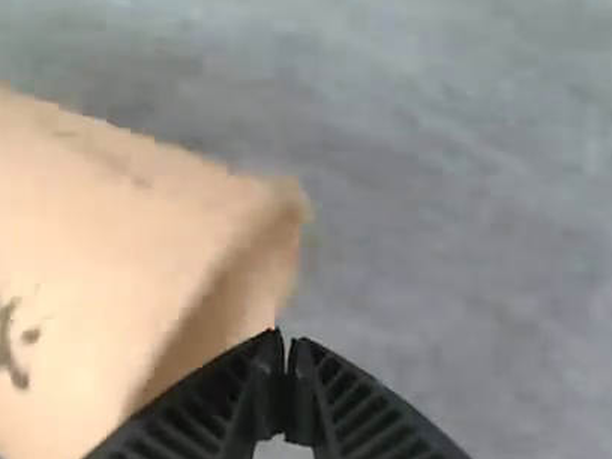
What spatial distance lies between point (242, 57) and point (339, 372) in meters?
0.090

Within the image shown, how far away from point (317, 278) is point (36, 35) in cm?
9.1

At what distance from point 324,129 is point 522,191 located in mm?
53

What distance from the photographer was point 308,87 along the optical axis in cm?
17.1

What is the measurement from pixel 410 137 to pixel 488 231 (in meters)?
0.031

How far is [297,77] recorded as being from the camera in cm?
17.1

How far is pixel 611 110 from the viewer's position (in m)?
0.172

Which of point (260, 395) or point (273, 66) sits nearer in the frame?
point (260, 395)

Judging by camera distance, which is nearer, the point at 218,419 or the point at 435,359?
the point at 218,419

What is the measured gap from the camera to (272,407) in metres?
0.121

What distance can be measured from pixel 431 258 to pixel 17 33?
0.117 meters

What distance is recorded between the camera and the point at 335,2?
0.563 ft

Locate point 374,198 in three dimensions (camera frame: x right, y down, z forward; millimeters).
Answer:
(17, -8, 171)

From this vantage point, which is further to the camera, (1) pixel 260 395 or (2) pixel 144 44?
(2) pixel 144 44

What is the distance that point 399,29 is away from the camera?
0.563ft

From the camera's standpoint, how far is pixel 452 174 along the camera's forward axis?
0.562 feet

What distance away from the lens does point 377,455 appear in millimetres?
97

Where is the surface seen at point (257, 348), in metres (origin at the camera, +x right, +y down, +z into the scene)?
(-0.009, 0.022, 0.127)

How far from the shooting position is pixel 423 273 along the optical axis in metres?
0.171

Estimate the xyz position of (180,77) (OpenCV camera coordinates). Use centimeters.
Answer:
(-3.1, -3.8, 17.1)

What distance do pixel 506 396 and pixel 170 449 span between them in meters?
0.101
